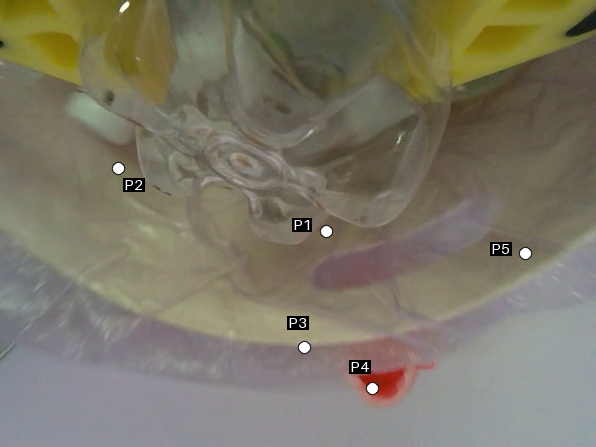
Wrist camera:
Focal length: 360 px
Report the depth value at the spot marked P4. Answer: The estimated depth of the spot marked P4 from the camera is 0.20 metres.
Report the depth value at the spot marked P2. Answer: The spot marked P2 appears at a camera distance of 0.20 metres.
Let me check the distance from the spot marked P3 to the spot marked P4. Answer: In the real scene, the spot marked P3 and the spot marked P4 are separated by 0.07 metres, point to point.
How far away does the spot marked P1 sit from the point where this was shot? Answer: By my estimate, the spot marked P1 is 0.20 metres from the camera.
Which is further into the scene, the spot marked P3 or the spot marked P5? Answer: Of the spot marked P3 and the spot marked P5, the more distant from the viewpoint is the spot marked P3.
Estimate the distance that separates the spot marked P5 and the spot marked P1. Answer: Taking depth into account, the spot marked P5 and the spot marked P1 are 0.11 metres apart.
